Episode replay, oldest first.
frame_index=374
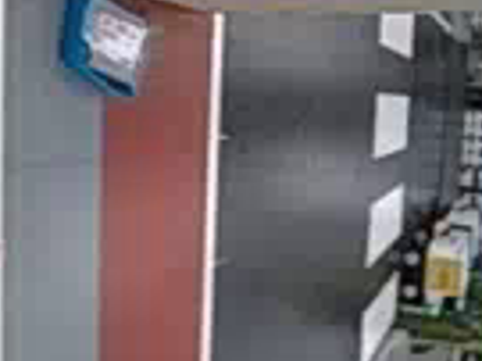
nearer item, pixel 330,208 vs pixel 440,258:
pixel 330,208
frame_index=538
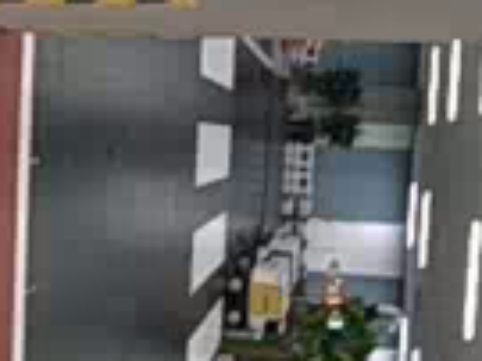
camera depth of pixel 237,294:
8.9 meters
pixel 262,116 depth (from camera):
11.1 meters
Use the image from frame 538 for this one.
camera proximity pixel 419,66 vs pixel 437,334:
pixel 437,334
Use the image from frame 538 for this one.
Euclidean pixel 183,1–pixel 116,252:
2.6 meters
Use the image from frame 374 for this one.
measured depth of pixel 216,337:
3.3 meters
